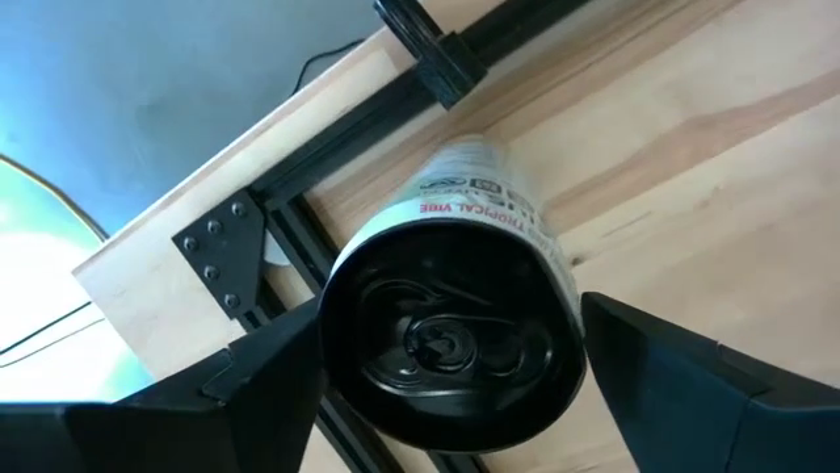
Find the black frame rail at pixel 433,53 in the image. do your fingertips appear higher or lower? The fingertips are lower in the image.
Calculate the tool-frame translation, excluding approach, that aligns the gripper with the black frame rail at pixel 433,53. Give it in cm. Move the gripper 0.6 centimeters left and 6.9 centimeters up.
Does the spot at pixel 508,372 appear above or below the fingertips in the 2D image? The spot at pixel 508,372 appears below the fingertips in the 2D image.
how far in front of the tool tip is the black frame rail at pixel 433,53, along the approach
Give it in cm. 10.7 centimeters or so.
